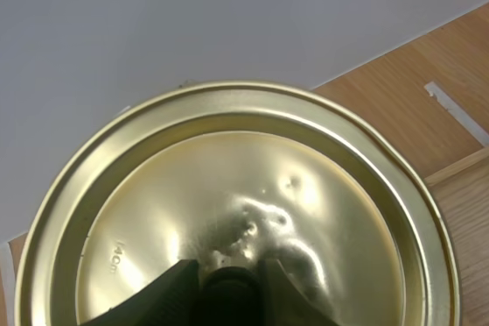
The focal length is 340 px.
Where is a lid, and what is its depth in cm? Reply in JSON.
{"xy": [225, 173], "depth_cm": 14.8}
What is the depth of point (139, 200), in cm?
14.9
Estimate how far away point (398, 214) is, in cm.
13.8
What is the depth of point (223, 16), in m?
0.428
